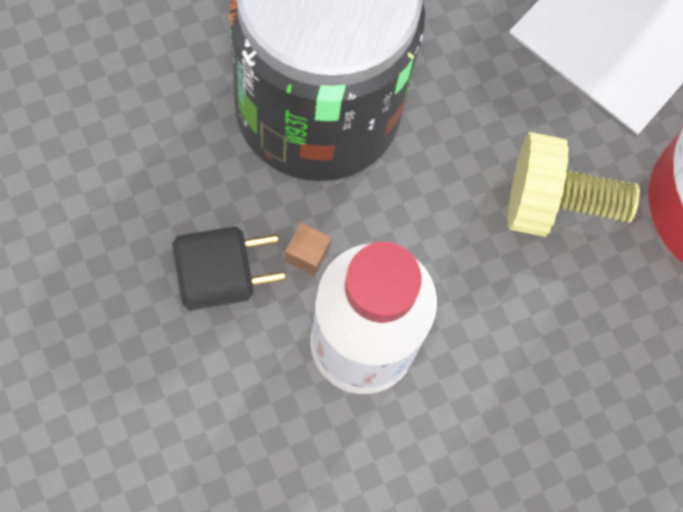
**Q: distance between the jar located at x=324, y=42 and the charger located at x=218, y=267 (centimeters)? Roughly is fine.**
Roughly 13 cm.

**Work out how far the jar located at x=324, y=42 is from the camera's viewpoint. Report lengths in centimeters. Roughly is fine.**
Roughly 48 cm.

**How far away does the tile located at x=621, y=30 sit from the point where this was shot (centimeters)? Roughly is fine.**
Roughly 63 cm.

**What is the distance between the camera and pixel x=271, y=31 (centimeters)? Roughly is fine.**
Roughly 48 cm.

